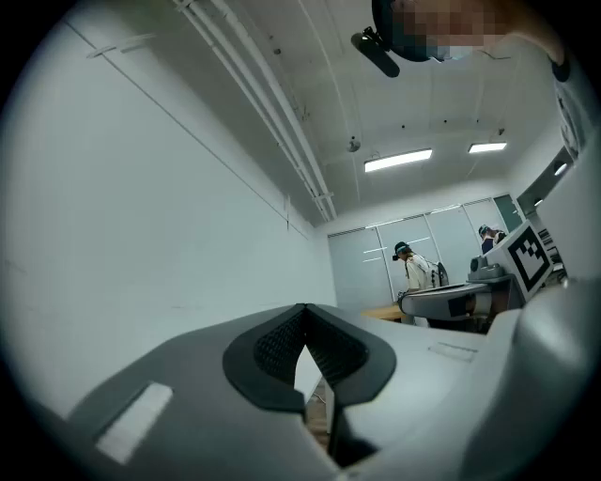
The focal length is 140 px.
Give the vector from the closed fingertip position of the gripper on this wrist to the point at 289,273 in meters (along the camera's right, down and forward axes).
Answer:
(-0.156, 0.370, 1.590)

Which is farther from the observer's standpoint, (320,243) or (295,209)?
(320,243)

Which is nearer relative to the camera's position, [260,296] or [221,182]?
[221,182]

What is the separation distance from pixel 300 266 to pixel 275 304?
2.638ft

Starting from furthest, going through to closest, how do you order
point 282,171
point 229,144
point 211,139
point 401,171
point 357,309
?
point 401,171
point 357,309
point 282,171
point 229,144
point 211,139

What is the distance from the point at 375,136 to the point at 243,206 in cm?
255.2

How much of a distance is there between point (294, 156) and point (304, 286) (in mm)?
1756

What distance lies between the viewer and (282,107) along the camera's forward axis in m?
1.054

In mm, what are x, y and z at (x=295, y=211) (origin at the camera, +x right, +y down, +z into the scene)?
(-110, -467, 2372)

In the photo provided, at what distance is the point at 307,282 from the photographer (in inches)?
84.68

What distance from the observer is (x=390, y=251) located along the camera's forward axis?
97.91 inches

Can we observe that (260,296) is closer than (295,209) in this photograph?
Yes

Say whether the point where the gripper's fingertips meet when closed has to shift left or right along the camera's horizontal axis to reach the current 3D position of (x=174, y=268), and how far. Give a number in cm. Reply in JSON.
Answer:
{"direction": "left", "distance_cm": 65.1}

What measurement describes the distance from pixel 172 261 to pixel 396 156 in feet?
8.702

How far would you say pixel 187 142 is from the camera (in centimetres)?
67.8

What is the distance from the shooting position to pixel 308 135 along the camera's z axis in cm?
157.0

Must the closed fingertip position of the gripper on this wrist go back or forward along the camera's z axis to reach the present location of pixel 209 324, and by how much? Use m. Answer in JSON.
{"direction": "forward", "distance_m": 0.548}

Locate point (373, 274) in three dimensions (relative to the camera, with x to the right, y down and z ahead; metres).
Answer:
(1.355, 0.675, 2.486)

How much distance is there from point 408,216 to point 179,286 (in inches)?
135.64

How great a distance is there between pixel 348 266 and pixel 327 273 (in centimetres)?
45.5

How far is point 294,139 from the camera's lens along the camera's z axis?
145.4cm

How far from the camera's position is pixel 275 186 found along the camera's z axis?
190.9cm

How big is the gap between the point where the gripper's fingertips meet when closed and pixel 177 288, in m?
0.796

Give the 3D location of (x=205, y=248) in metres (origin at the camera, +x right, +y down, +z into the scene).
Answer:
(-0.587, 0.056, 0.765)

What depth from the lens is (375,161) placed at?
179.3cm

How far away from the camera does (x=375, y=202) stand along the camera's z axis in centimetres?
285.4

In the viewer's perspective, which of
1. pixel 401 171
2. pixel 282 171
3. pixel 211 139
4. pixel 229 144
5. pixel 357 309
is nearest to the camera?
pixel 211 139
